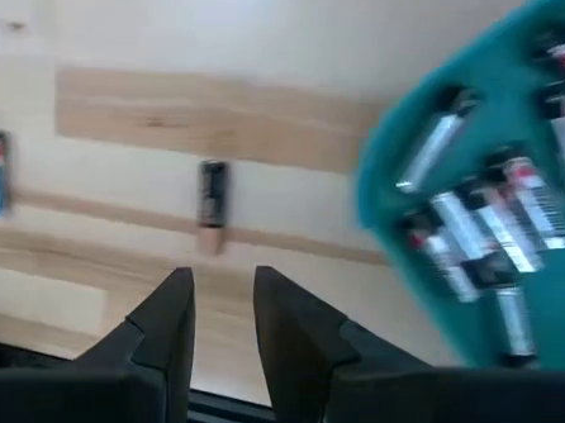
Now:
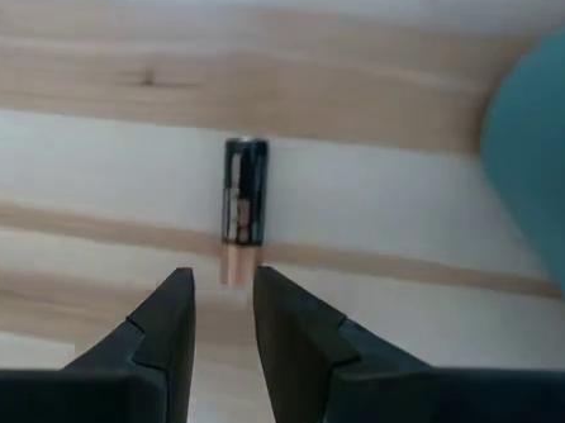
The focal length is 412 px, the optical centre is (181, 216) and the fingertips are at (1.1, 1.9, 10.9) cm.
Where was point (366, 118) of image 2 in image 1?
[288, 150]
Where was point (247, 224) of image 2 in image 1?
[213, 214]
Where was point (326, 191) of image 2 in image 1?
[263, 195]
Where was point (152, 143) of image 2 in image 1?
[158, 161]
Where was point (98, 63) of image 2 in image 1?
[127, 112]
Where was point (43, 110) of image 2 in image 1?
[92, 139]
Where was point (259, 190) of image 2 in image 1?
[221, 194]
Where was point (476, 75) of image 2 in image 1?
[357, 126]
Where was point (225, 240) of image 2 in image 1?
[199, 224]
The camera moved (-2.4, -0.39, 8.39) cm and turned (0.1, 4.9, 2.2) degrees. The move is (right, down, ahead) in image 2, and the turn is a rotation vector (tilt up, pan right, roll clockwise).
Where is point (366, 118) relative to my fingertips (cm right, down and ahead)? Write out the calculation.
In image 1: (288, 150)
Lens distortion: small
With the camera's turn undone = (288, 150) rotated by (-0.1, -4.9, -2.2) degrees = (249, 149)
Parallax in x = 249 - 366 = -117 px
Pixels from centre = 249 - 181 = 68 px
Depth = (focal length * move right - pixels from centre * move ahead) / parallax = (412 * (-2.4) - 68 * 8.39) / (-117) = (-988.8 - 570.52) / (-117) = -1559.32 / (-117) = 13.3 cm
Right of the camera = (x - centre x) * depth / focal length = (366 - 181) * 13.3 / 412 = 6.0 cm
Down from the camera = (y - centre y) * depth / focal length = (118 - 216) * 13.3 / 412 = -3.2 cm
Offset = (right, down, depth) - fingertips = (6.0, -3.2, 13.3) - (1.1, 1.9, 10.9) = (4.9, -5.1, 2.4) cm
Would closing now pinch that exact spot? no
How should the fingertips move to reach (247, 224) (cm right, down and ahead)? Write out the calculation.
In image 1: (213, 214)
Lens distortion: small
With the camera's turn undone = (213, 214) rotated by (-0.1, -4.9, -2.2) degrees = (178, 214)
Parallax in x = 178 - 247 = -69 px
Pixels from centre = 178 - 181 = -3 px
Depth = (focal length * move right - pixels from centre * move ahead) / parallax = (412 * (-2.4) - (-3) * 8.39) / (-69) = (-988.8 - (-25.17)) / (-69) = -963.63 / (-69) = 14.0 cm
Right of the camera = (x - centre x) * depth / focal length = (247 - 181) * 14.0 / 412 = 2.2 cm
Down from the camera = (y - centre y) * depth / focal length = (224 - 216) * 14.0 / 412 = 0.3 cm
Offset = (right, down, depth) - fingertips = (2.2, 0.3, 14.0) - (1.1, 1.9, 10.9) = (1.1, -1.6, 3.1) cm
Would closing now pinch that exact spot? no
